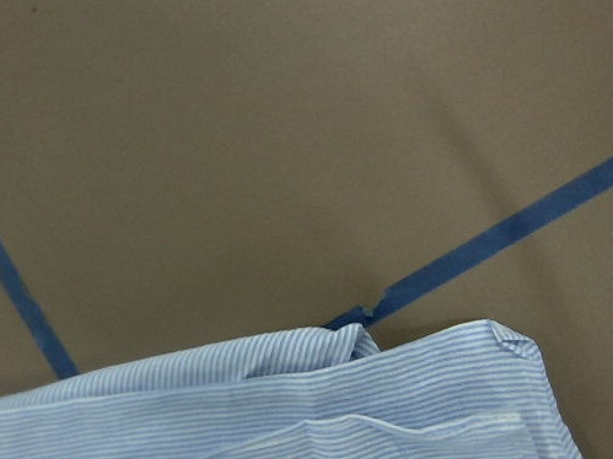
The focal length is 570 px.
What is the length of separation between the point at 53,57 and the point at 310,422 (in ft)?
0.618

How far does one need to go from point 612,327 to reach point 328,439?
0.118m

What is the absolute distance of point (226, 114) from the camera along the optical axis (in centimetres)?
23.6

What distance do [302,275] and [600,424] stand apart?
12.9 centimetres

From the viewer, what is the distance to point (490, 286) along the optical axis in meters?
0.225

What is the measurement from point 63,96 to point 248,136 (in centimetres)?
8.5

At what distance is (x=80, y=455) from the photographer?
0.240 meters

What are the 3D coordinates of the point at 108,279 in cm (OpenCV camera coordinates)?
(-8.5, 2.1, 24.7)

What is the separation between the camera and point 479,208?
0.734 ft

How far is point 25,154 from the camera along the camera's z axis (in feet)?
0.819

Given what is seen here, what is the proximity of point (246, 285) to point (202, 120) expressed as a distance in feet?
0.235

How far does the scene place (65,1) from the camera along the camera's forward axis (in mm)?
244

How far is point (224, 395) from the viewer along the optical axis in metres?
0.227

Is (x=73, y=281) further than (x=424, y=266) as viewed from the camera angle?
Yes

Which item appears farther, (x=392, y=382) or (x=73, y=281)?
(x=73, y=281)

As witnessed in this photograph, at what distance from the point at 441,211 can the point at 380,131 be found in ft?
0.133

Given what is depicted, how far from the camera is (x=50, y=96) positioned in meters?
0.247

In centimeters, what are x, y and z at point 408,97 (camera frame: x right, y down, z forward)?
(4.1, -5.3, 22.6)

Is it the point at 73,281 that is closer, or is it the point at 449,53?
the point at 449,53

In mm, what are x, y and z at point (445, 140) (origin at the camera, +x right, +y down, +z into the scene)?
(55, -35, 225)

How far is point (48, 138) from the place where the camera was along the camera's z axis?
248 millimetres
